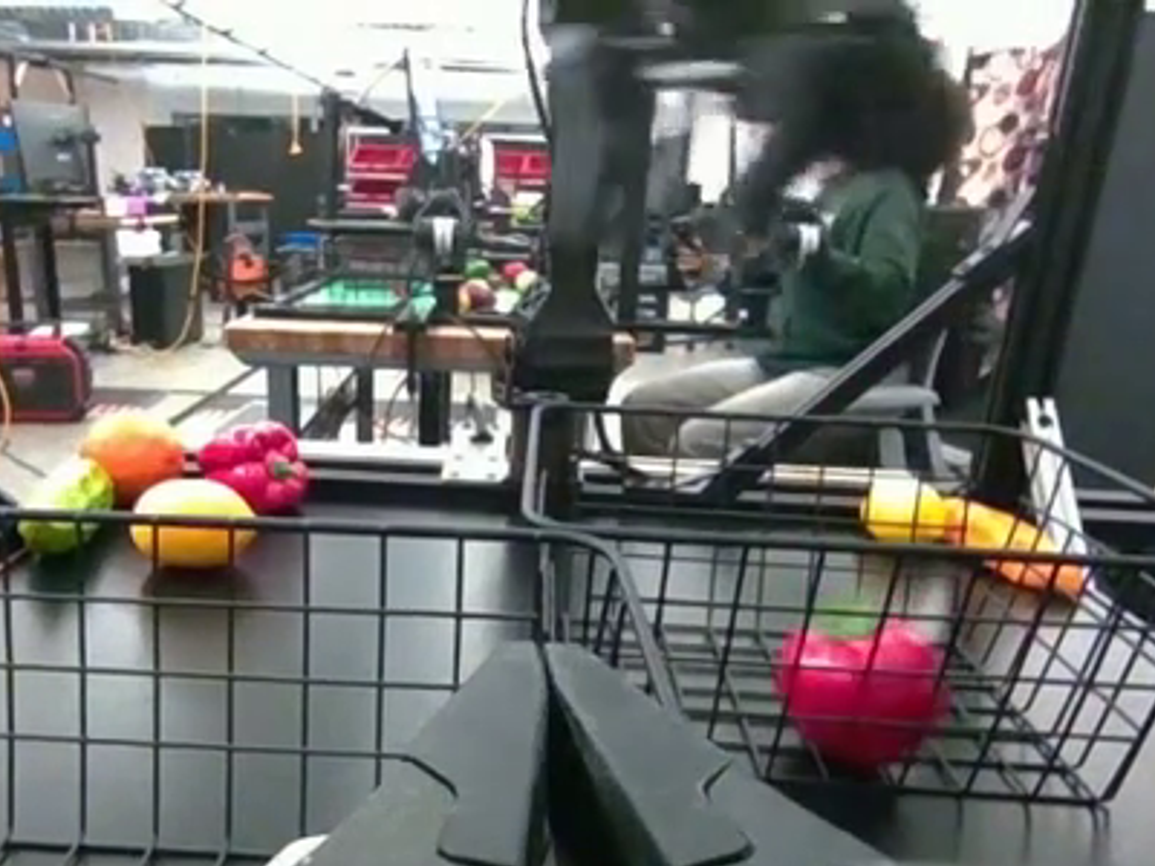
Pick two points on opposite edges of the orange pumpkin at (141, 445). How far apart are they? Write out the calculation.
Actual size ≈ 5.9 cm
Edges: (103, 468), (171, 429)
Apparent size = √((171 - 103)² + (468 - 429)²) = 78 px
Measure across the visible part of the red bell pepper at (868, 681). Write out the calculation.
Actual size ≈ 7.0 cm
Edges: (801, 732), (923, 640)
Apparent size = √((923 - 801)² + (732 - 640)²) = 153 px
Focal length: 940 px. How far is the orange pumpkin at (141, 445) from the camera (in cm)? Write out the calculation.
Depth = focal length × actual size / apparent size = 940 × 5.9 / 78 = 71.1 cm
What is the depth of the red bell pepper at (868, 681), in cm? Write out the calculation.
Depth = focal length × actual size / apparent size = 940 × 7.0 / 153 = 43.0 cm
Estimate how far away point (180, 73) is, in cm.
452.8
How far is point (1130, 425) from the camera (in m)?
3.217
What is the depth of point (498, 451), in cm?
85.3
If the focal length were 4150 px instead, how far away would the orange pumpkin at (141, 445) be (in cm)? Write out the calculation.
Depth = focal length × actual size / apparent size = 4150 × 5.9 / 78 = 313.9 cm
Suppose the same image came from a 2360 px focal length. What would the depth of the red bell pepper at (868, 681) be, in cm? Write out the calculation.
Depth = focal length × actual size / apparent size = 2360 × 7.0 / 153 = 108.0 cm
